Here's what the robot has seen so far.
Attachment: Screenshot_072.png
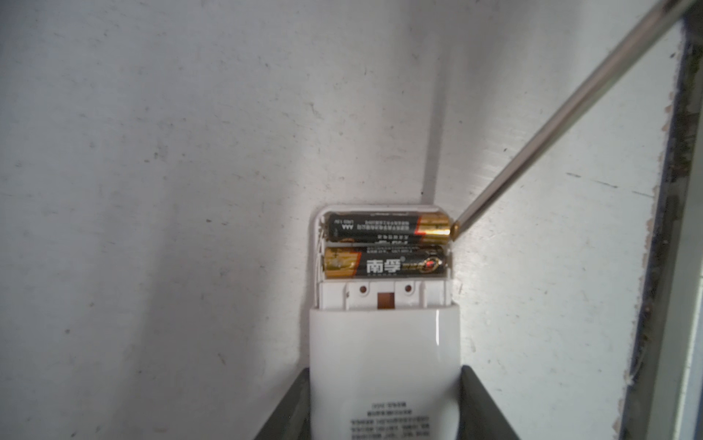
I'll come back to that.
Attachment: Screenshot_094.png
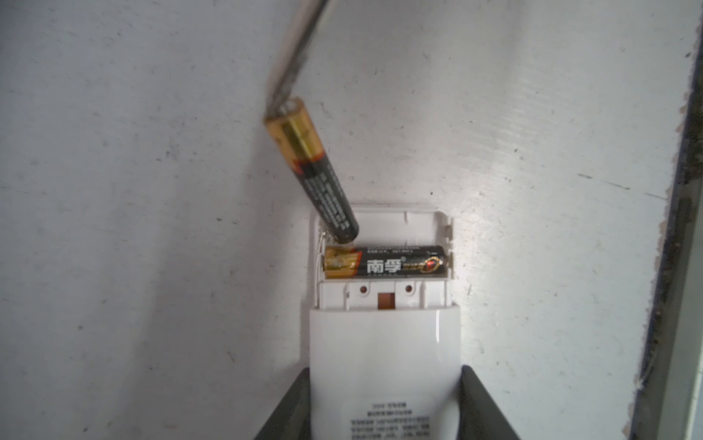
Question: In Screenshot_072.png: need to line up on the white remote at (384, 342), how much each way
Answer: Right 2 mm, then up 26 mm.

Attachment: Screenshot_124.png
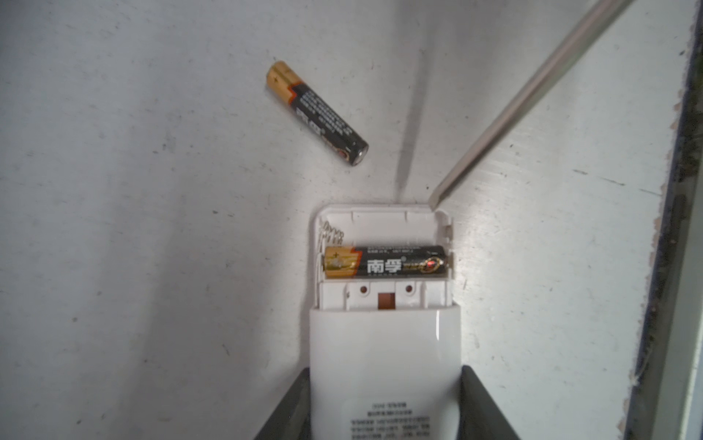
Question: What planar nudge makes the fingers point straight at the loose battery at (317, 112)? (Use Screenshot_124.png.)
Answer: Left 22 mm, then up 86 mm.

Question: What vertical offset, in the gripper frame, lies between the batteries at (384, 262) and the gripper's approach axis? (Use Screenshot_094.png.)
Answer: Up 43 mm.

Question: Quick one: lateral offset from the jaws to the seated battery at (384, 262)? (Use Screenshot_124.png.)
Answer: Right 3 mm.

